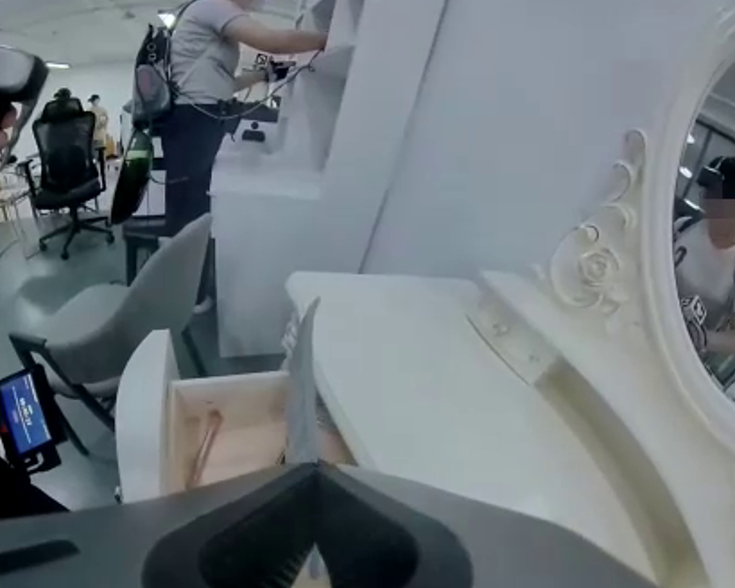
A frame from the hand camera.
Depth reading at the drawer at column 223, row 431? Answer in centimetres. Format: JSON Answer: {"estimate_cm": 31.0}
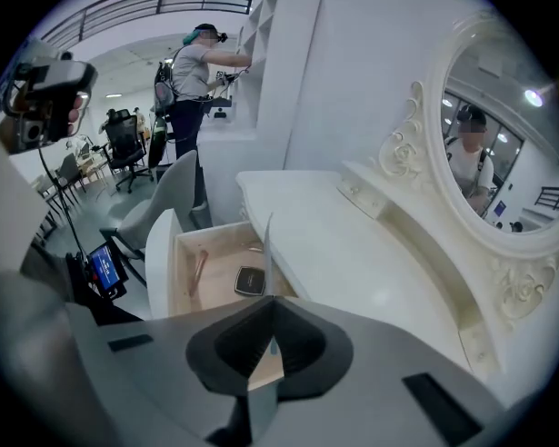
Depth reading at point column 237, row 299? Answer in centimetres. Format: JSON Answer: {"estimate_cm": 27.3}
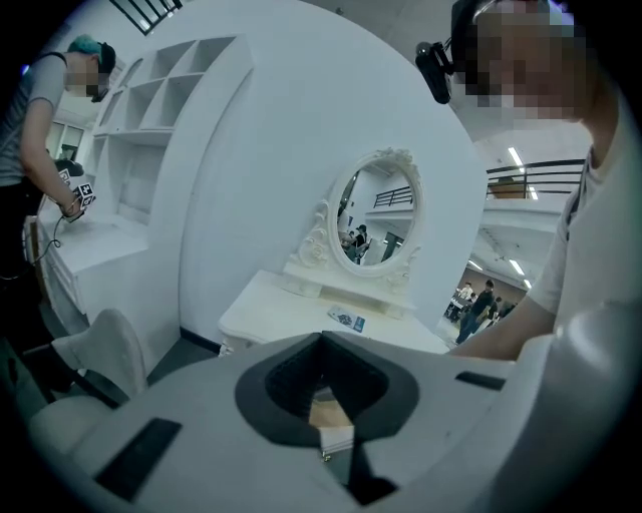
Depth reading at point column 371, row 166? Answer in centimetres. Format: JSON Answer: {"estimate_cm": 68.7}
